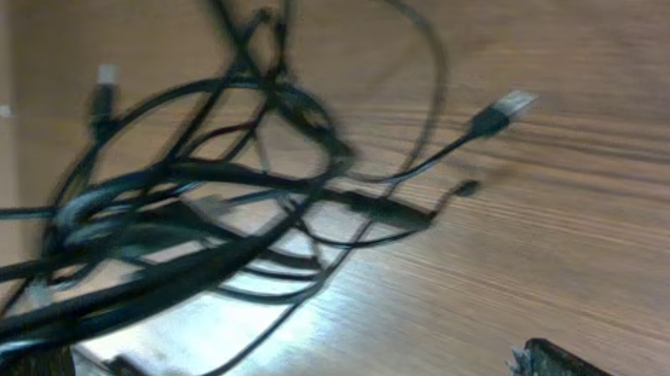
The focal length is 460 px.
Is it pixel x=499, y=241 or pixel x=190, y=16 that's farther from the camera?
pixel x=190, y=16
What's the range from the camera to pixel x=518, y=262? I need it in cm.
~28.1 cm
how far away is pixel x=659, y=4 from the camera in this shot
I need it in cm.
~22.9 cm
